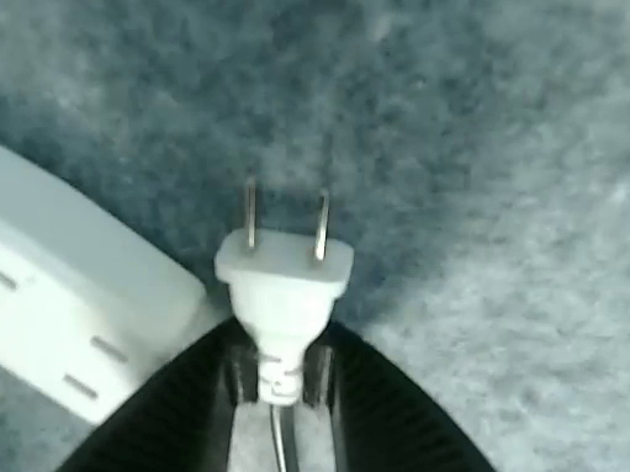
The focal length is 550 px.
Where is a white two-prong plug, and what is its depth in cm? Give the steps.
Position in the image: (285, 279)
Edges: (216, 265), (330, 312)
Apparent size = sqrt((330 - 216)**2 + (312 - 265)**2) = 123 px
Actual size ~ 2.2 cm
Depth = focal length * actual size / apparent size = 550 * 2.2 / 123 = 9.8 cm
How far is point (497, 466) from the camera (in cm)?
13.3
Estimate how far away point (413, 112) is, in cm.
9.1
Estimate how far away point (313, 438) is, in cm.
13.4
